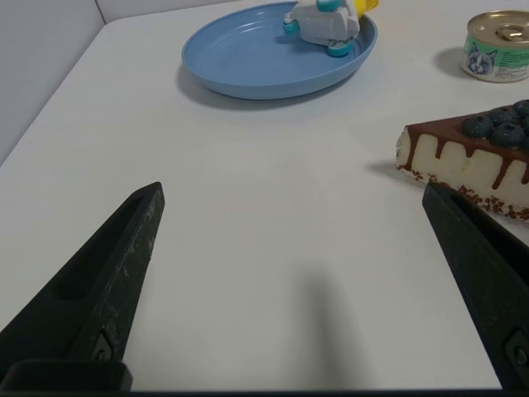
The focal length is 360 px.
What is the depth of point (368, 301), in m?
0.182
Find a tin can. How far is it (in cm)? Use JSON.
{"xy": [508, 36], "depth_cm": 28.8}
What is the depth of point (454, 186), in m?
0.214
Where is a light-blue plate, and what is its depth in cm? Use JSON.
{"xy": [254, 62], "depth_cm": 37.9}
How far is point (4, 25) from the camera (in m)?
0.341
